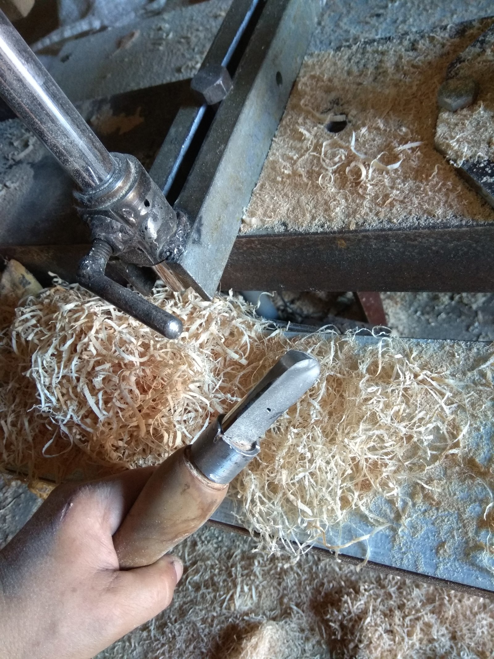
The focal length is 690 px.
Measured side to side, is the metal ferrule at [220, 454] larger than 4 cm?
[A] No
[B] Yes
[A] No

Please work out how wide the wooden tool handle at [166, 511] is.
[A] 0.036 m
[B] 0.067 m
[A] 0.036 m

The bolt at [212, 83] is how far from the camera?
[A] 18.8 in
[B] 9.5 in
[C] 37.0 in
[A] 18.8 in

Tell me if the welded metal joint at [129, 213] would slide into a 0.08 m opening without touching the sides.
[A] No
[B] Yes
[B] Yes

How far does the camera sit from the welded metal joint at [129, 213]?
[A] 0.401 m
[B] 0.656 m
[A] 0.401 m

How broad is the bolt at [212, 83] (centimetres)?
2.6 cm

